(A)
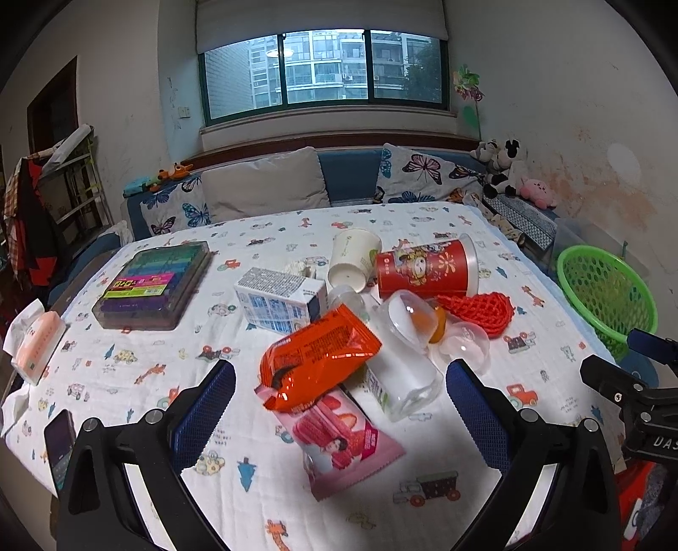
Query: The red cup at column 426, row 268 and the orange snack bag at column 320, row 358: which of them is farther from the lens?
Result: The red cup
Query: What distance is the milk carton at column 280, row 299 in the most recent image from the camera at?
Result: ~11 inches
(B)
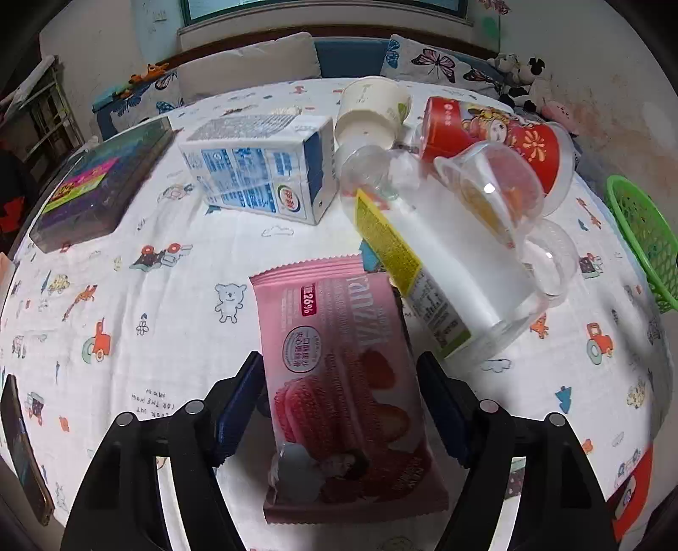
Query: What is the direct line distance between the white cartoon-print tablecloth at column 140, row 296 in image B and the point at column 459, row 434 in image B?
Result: ~8 inches
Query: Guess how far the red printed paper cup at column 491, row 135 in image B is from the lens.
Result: ~5 inches
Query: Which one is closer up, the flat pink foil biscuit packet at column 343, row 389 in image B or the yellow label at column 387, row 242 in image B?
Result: The flat pink foil biscuit packet
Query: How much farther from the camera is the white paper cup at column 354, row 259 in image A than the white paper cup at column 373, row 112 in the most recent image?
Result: 6 inches
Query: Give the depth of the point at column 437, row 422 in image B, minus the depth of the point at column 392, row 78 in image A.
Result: -59 inches
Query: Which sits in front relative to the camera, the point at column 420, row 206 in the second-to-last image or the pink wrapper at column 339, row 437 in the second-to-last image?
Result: The pink wrapper at column 339, row 437 in the second-to-last image
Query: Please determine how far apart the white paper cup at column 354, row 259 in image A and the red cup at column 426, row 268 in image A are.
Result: ~4 inches
